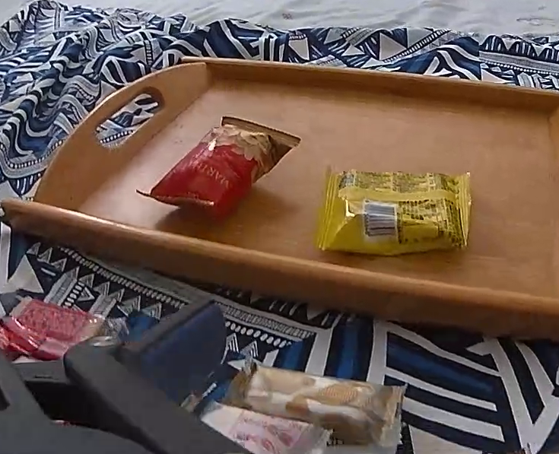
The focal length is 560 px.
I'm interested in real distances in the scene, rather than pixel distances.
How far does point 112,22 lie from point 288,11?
0.234m

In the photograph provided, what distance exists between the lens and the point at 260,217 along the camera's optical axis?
13.44 inches

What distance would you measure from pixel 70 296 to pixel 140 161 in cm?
13.4

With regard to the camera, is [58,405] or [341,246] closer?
[58,405]

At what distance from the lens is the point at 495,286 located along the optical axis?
0.882 feet

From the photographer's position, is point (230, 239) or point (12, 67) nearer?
point (230, 239)

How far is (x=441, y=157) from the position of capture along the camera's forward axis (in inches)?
14.65

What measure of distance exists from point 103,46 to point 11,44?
0.680 feet

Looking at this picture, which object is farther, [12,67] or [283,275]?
[12,67]

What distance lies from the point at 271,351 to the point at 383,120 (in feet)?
0.746

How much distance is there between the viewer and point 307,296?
0.916 ft

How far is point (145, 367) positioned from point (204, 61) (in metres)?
0.455

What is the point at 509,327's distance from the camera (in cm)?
24.3

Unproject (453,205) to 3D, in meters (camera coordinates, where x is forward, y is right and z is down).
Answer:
(0.305, 0.096, -0.011)

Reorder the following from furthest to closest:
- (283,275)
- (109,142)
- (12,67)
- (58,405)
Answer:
(12,67)
(109,142)
(283,275)
(58,405)

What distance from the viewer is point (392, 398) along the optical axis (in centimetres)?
22.5

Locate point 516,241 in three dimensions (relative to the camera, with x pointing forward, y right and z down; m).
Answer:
(0.295, 0.129, 0.009)

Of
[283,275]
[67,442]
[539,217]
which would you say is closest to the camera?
[67,442]

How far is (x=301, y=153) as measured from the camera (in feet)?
1.294

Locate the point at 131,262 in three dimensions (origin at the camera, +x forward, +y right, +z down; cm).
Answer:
(32.2, -8.6, 2.1)

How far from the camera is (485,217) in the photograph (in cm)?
31.7

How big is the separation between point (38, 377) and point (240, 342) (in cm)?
18.8

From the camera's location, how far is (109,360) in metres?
0.087
